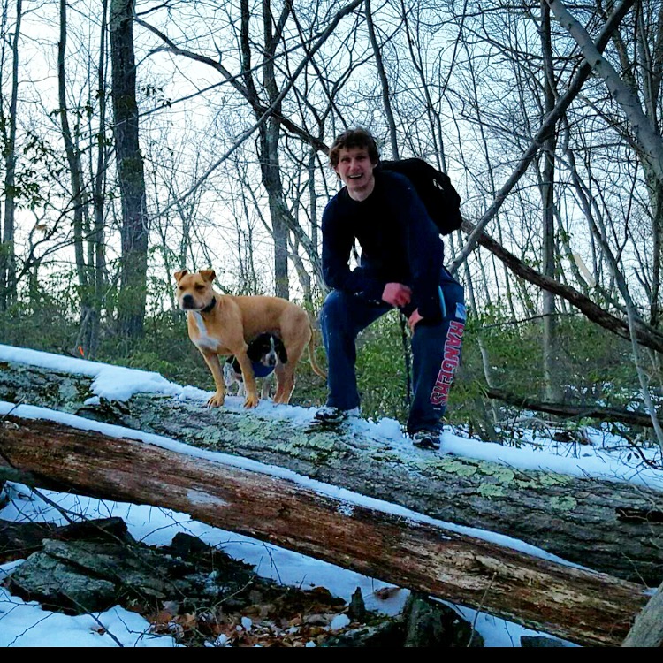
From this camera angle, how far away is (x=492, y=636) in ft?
10.7

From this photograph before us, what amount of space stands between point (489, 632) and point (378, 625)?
64cm

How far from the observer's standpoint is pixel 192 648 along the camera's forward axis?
2811 mm

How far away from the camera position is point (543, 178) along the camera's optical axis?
10.2m

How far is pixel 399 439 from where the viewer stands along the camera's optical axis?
3.62 metres

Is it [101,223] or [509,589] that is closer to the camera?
[509,589]

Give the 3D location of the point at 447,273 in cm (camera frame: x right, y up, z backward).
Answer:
(75, 37, -378)

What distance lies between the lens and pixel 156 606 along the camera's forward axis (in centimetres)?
343

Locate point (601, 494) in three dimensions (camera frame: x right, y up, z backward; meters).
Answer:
(1.35, -0.82, -2.94)

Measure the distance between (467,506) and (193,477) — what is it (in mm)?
1580

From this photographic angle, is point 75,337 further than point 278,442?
Yes

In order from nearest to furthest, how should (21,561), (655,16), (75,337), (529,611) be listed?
(529,611) < (21,561) < (655,16) < (75,337)

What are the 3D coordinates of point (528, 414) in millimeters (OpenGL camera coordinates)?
(3298, -1386, -9852)

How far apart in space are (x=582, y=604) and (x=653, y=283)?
512 centimetres

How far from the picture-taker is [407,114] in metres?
8.58

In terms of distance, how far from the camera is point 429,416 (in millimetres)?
3568

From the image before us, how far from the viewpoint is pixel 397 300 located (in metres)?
3.48

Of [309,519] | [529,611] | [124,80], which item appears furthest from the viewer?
[124,80]

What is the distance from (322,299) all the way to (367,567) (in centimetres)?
643

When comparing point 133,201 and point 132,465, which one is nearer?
point 132,465

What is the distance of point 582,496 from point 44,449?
326 cm

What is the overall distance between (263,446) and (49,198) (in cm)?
722

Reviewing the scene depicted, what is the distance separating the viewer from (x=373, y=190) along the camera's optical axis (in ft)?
11.5
